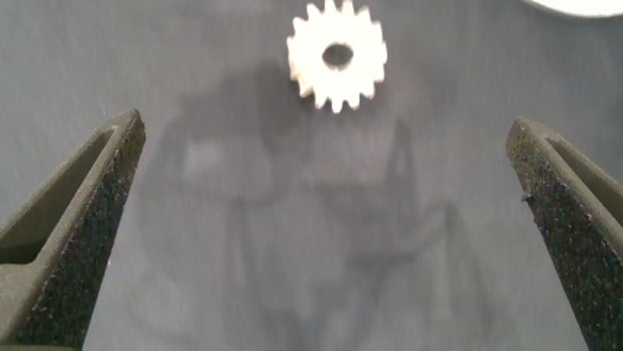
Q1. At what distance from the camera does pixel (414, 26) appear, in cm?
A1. Estimated at 22.2 cm.

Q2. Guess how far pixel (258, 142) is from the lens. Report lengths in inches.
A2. Depth: 8.7 in.

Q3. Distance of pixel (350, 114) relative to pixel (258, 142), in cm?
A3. ~4.5 cm

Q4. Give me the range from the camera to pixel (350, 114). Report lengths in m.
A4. Pixel (350, 114) sits about 0.225 m away.

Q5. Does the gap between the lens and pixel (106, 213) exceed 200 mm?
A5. no

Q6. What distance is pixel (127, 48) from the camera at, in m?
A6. Around 0.202 m.

